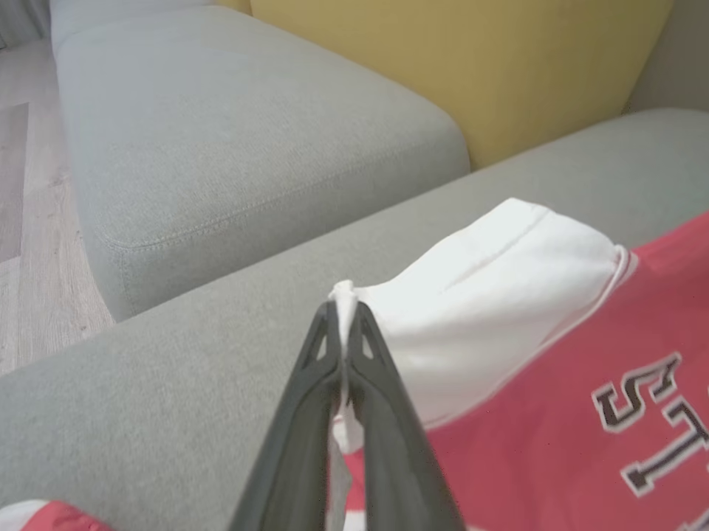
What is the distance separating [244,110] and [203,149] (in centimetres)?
10.5

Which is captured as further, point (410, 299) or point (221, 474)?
point (221, 474)

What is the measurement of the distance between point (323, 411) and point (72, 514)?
0.576 ft

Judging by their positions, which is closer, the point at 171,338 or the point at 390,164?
the point at 171,338

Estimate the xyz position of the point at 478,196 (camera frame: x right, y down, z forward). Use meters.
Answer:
(0.125, -0.070, 0.373)

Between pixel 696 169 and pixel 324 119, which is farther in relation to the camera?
pixel 324 119

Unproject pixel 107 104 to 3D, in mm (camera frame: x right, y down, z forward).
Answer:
(-419, -275, 597)

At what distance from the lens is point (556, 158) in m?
0.425

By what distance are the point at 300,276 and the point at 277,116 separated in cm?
31.9

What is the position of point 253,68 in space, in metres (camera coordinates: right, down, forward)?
(-0.183, -0.357, 0.657)

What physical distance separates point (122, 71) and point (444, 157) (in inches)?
25.66

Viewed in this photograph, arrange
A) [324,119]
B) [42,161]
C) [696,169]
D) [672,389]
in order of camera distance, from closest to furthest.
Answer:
1. [672,389]
2. [696,169]
3. [324,119]
4. [42,161]

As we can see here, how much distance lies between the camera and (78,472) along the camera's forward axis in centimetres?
19.0

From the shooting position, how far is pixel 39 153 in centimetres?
124.7

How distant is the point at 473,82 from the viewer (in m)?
0.581

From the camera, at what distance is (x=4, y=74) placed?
1938 mm

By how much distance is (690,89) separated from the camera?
0.606m

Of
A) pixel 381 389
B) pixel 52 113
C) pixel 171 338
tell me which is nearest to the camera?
pixel 381 389

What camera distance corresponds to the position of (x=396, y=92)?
616mm

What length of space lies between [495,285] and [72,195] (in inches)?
51.68

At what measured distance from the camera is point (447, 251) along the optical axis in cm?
13.5

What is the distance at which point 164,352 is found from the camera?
0.251 meters

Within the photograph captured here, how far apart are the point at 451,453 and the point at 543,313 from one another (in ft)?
0.314
